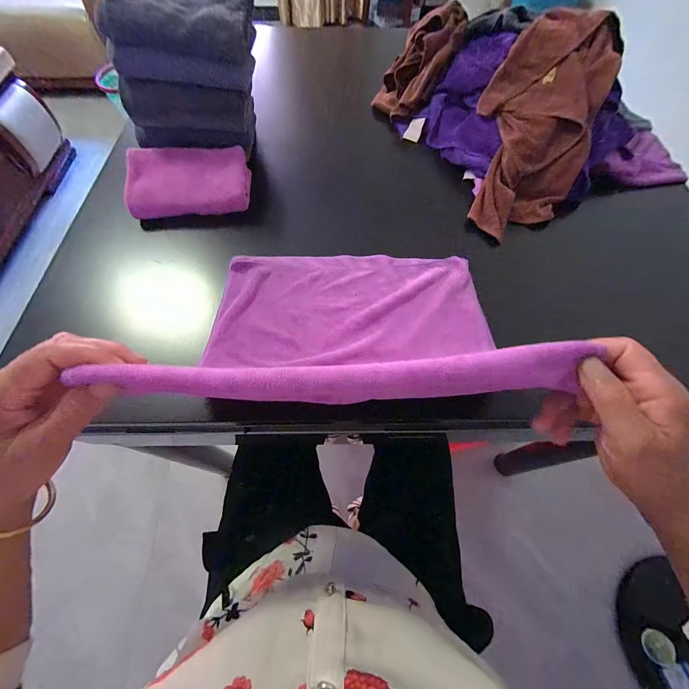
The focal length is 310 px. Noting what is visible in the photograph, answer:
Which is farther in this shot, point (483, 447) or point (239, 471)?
point (483, 447)

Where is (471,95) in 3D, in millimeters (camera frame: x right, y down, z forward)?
(223, -438, 542)

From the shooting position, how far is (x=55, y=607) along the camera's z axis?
31.69 inches

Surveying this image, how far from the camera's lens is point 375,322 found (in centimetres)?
38.6

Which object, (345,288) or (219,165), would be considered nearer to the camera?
(345,288)

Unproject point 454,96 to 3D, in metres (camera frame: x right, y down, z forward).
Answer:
(0.199, -0.447, 0.554)

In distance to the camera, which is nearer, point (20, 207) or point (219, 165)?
point (219, 165)

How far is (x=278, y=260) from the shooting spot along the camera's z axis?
17.17 inches

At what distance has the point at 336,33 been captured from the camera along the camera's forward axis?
6.255 ft

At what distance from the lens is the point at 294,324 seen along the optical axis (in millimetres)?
384

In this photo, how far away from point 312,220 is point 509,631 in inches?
99.44

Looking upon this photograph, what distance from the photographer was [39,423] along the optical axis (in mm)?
189

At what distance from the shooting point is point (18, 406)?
0.601 ft

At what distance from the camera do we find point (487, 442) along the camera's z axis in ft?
3.396

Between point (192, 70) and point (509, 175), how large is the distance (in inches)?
19.40

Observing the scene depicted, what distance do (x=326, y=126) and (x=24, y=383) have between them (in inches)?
101.77

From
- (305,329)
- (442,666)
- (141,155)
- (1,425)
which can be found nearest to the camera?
(1,425)

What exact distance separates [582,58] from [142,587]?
150.1cm

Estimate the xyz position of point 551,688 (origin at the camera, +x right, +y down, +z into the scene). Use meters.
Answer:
(0.496, 0.827, 0.739)

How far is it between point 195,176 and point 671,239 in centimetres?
74.0

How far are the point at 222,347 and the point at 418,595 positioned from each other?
0.360 metres

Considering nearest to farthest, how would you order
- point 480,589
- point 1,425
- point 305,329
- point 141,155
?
point 1,425 < point 305,329 < point 141,155 < point 480,589

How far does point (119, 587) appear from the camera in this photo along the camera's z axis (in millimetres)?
857
